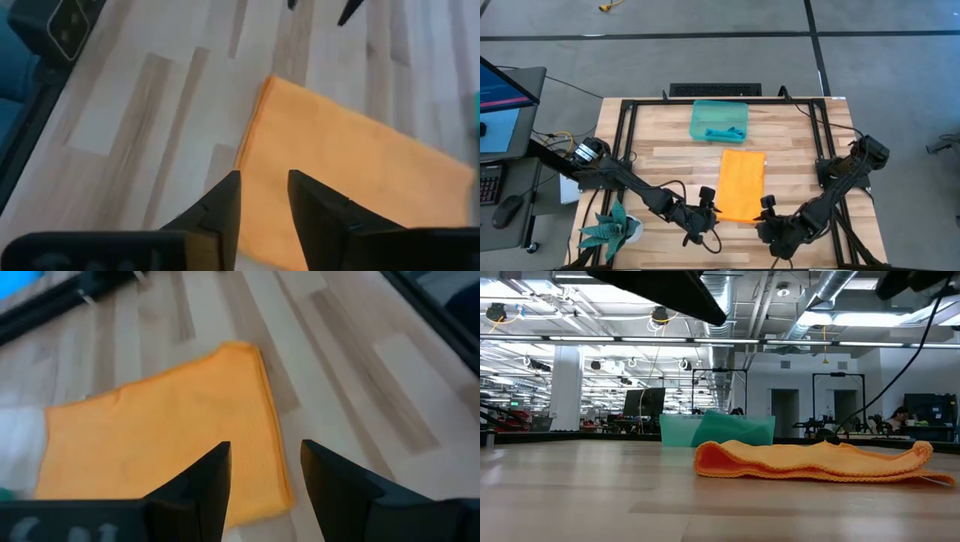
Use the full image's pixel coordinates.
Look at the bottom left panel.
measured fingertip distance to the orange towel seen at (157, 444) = 7.5 inches.
